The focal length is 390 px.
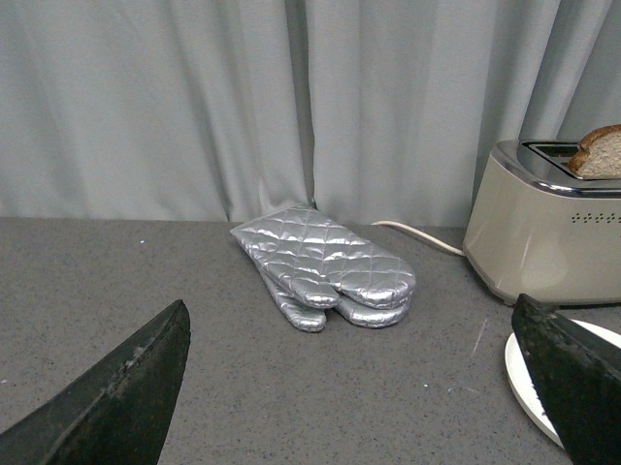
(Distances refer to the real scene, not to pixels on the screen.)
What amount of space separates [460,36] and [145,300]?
0.55m

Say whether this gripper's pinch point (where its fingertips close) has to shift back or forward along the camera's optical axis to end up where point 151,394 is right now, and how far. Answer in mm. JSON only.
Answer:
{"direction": "back", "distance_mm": 23}

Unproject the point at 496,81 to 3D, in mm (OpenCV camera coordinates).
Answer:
(272, -229, 561)

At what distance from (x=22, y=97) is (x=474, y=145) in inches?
27.09

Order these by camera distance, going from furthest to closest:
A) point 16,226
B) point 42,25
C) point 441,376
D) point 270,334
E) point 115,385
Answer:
point 16,226 → point 42,25 → point 270,334 → point 441,376 → point 115,385

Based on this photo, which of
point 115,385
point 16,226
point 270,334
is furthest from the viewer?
point 16,226

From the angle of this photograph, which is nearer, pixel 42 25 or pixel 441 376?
pixel 441 376

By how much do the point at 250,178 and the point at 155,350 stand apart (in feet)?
1.96

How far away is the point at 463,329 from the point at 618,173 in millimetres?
253

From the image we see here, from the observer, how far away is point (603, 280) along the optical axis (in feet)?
1.58

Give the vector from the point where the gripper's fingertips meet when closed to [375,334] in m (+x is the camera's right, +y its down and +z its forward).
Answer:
(0.070, 0.099, 0.371)

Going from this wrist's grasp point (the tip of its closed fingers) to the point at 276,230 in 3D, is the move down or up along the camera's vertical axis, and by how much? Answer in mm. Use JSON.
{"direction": "up", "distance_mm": 31}

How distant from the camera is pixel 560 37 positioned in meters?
0.53

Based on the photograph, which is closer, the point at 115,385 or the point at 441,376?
the point at 115,385

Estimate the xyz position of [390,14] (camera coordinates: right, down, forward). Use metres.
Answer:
(0.107, -0.299, 0.512)

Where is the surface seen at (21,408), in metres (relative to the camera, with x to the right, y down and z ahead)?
(-0.285, 0.168, 0.379)

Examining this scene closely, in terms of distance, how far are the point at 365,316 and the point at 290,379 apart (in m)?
0.12

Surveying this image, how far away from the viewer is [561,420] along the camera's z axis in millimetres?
82

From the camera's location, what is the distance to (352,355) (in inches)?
17.54

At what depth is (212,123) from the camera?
60.0cm

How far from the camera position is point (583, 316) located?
0.50 metres

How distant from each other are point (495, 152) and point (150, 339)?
53.7 cm

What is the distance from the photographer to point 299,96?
1.899ft

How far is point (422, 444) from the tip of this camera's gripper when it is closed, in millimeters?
323

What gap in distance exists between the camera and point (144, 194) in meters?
0.66

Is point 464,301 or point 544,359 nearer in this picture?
point 544,359

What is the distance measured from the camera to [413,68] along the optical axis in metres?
0.55
